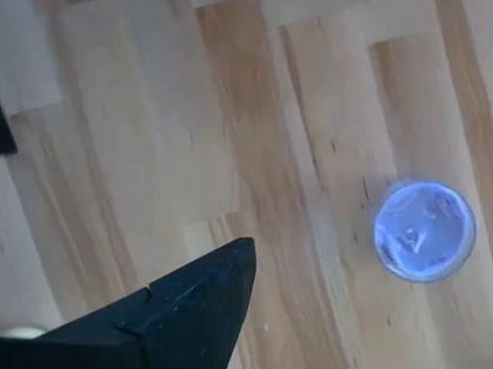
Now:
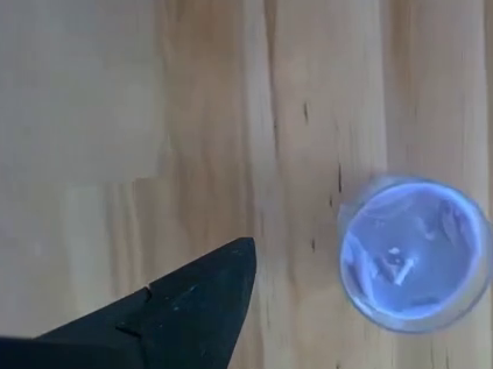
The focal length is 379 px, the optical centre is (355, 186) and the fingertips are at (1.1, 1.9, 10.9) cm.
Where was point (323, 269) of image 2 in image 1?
[366, 254]
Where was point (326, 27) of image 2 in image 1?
[336, 83]
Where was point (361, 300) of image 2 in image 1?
[394, 267]
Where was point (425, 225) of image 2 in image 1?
[427, 210]
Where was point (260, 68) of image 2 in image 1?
[296, 119]
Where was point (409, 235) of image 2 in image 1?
[418, 218]
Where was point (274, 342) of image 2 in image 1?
[340, 311]
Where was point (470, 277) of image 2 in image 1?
[465, 238]
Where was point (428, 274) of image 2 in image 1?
[436, 241]
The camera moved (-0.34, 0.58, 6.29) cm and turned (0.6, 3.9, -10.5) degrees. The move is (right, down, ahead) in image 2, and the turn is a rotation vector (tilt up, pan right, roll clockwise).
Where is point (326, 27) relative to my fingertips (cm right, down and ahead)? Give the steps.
Same point in image 1: (336, 83)
Lens distortion: small
Corrected for the turn = (336, 83) rotated by (-0.6, -3.9, 10.5) degrees = (329, 83)
Shift in y = 83 − 27 = 56 px
Pixels from centre = 83 − 186 = -103 px
Depth = (focal length × move down − pixels from centre × move ahead) / shift = (379 × 0.58 − (-103) × 6.29) / 56 = (219.82 − (-647.87)) / 56 = 867.69 / 56 = 15.5 cm
Right of the camera = (x − centre x) × depth / focal length = (326 − 355) × 15.5 / 379 = -1.2 cm
Down from the camera = (y − centre y) × depth / focal length = (27 − 186) × 15.5 / 379 = -6.5 cm
Offset = (right, down, depth) − fingertips = (-1.2, -6.5, 15.5) − (1.1, 1.9, 10.9) = (-2.3, -8.4, 4.6) cm
Would closing now pinch that exact spot? no
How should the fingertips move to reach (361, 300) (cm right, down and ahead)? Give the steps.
Same point in image 1: (394, 267)
Lens distortion: small
Corrected for the turn = (394, 267) rotated by (-0.6, -3.9, 10.5) degrees = (353, 274)
Shift in y = 274 − 300 = -26 px
Pixels from centre = 274 − 186 = 88 px
Depth = (focal length × move down − pixels from centre × move ahead) / shift = (379 × 0.58 − 88 × 6.29) / (-26) = (219.82 − 553.52) / (-26) = -333.7 / (-26) = 12.8 cm
Right of the camera = (x − centre x) × depth / focal length = (361 − 355) × 12.8 / 379 = 0.2 cm
Down from the camera = (y − centre y) × depth / focal length = (300 − 186) × 12.8 / 379 = 3.9 cm
Offset = (right, down, depth) − fingertips = (0.2, 3.9, 12.8) − (1.1, 1.9, 10.9) = (-0.9, 2.0, 1.9) cm
Would closing now pinch that exact spot? no
